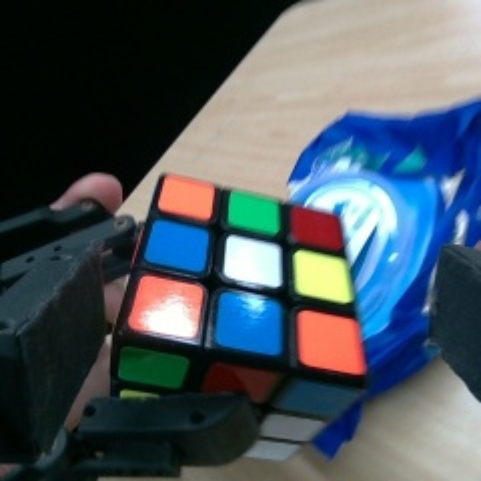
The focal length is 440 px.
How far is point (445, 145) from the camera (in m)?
0.251
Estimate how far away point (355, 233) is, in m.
0.237
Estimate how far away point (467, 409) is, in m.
0.188
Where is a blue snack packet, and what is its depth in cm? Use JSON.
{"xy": [393, 169], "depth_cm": 27.4}
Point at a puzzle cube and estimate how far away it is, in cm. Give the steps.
Location: (237, 319)
Edges: (127, 292), (362, 353)
Apparent span = √((362 - 127)² + (353 - 292)²) = 243 px
Physical span ≈ 4.7 cm
Distance from the camera = focal length · physical span / apparent span = 440 · 4.7 / 243 = 8.5 cm
